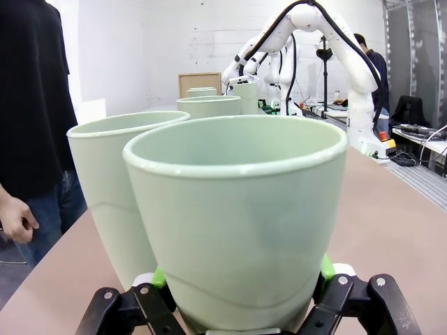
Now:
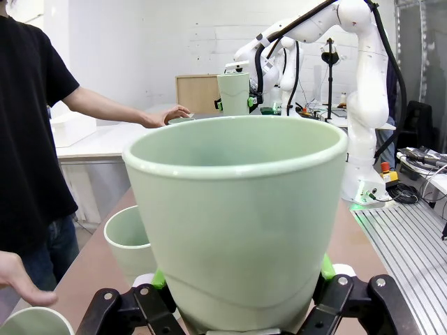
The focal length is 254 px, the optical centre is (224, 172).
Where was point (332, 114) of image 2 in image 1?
[328, 108]
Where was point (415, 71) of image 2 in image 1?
[404, 69]
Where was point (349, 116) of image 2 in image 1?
[347, 88]
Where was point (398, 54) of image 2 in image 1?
[388, 54]
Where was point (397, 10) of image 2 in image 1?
[386, 12]
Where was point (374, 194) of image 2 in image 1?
[376, 155]
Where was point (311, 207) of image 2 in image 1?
on the gripper
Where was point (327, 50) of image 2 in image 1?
[322, 47]
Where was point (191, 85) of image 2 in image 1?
[193, 83]
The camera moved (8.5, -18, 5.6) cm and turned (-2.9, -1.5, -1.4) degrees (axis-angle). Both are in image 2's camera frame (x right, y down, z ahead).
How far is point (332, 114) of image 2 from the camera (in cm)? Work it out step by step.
In image 1: (328, 108)
Lens distortion: too large to triangulate
Estimated depth ~ 228.9 cm
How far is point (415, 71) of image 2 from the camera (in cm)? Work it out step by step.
In image 1: (404, 69)
Lens distortion: too large to triangulate
Estimated depth ~ 286.3 cm
